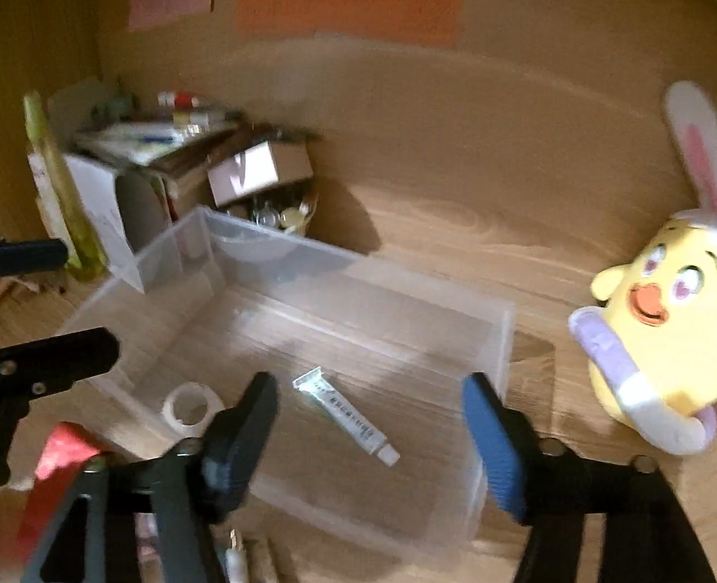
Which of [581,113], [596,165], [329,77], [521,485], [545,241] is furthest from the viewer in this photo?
[545,241]

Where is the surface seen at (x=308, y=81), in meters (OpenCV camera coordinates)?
(-0.047, -0.191, 0.268)

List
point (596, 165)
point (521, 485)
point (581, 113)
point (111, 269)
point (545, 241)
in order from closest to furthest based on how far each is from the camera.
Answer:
point (521, 485) → point (581, 113) → point (596, 165) → point (545, 241) → point (111, 269)

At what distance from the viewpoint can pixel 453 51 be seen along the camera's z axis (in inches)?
8.35

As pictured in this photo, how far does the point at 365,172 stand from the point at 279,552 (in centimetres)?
31.3

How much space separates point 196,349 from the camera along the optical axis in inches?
9.98

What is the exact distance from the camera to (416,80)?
0.24 m

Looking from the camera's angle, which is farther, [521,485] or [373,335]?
[373,335]

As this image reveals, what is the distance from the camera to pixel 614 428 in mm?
211

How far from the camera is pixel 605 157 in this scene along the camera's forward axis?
0.21m

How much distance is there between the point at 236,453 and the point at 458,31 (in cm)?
29.0

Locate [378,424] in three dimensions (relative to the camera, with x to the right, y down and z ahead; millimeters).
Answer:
(14, 91, 222)

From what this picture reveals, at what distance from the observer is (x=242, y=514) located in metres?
0.17

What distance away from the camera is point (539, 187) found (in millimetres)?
258

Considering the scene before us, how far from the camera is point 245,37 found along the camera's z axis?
0.25 meters

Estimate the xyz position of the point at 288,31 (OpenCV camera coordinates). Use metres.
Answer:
(-0.064, -0.233, 0.238)

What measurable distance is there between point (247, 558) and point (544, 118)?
1.187 ft

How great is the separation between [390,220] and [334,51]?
0.17 m

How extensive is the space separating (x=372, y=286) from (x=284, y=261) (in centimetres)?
7.2

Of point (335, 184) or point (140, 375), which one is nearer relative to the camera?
point (140, 375)

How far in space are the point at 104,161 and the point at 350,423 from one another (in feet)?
0.95

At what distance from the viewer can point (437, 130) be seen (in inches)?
10.30

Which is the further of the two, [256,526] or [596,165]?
[596,165]
